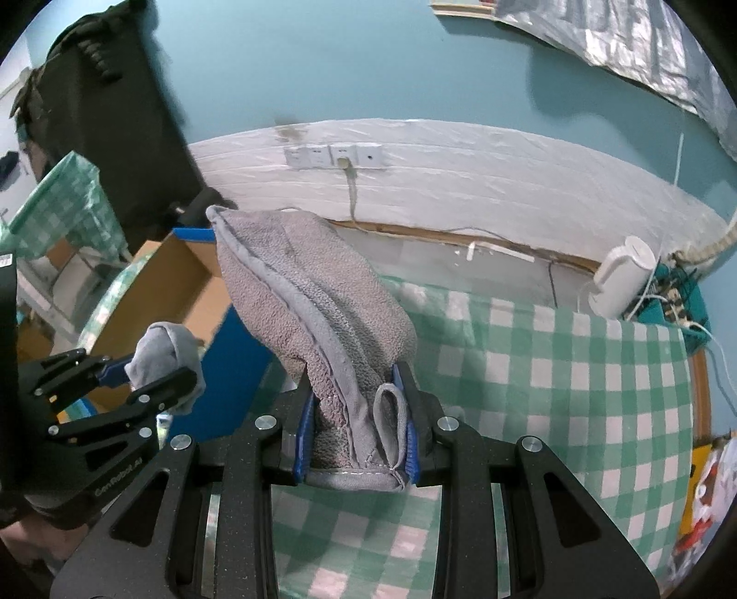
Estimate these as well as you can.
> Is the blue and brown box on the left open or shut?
The box is open at the top.
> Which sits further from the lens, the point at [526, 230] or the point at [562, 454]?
The point at [526, 230]
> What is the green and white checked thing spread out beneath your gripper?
It is a checked tablecloth covering the table.
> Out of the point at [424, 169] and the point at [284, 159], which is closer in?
The point at [424, 169]
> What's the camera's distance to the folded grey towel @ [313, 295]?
12.5 centimeters
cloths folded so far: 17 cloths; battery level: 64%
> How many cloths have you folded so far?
17 cloths
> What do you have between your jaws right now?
A grey, fluffy cloth that looks like a towel is held between the jaws.
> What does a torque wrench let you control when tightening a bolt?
How much turning force is applied
